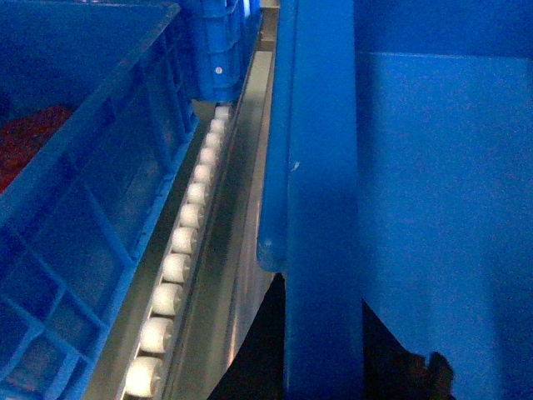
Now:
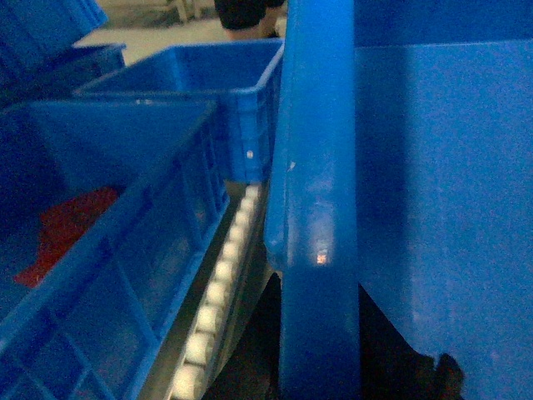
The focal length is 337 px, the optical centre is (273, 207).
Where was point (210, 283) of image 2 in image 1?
[183, 205]
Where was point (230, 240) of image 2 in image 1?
[201, 162]
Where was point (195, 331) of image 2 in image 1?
[171, 251]
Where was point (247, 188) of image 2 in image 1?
[217, 109]
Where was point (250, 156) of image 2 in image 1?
[219, 72]
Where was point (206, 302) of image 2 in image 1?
[180, 224]
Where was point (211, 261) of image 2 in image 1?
[183, 183]
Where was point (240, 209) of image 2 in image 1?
[210, 131]
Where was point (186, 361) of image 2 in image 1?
[163, 280]
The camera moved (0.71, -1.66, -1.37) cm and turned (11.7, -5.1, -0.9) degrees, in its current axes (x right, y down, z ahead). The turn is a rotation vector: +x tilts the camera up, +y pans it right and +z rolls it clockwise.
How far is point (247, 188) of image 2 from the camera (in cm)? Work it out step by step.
Match in image 1: (217, 109)
Lens distortion: small
Corrected for the turn = (217, 109) rotated by (-11.7, 5.1, 0.9) degrees = (250, 180)
Shift in y = 180 - 188 = -8 px, too small to triangulate
Depth by eye ≈ 56.0 cm
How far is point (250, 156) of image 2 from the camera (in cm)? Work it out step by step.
Match in image 1: (219, 72)
Lens distortion: small
Corrected for the turn = (219, 72) rotated by (-11.7, 5.1, 0.9) degrees = (253, 147)
Shift in y = 147 - 156 = -9 px, too small to triangulate
Depth by eye ≈ 54.7 cm
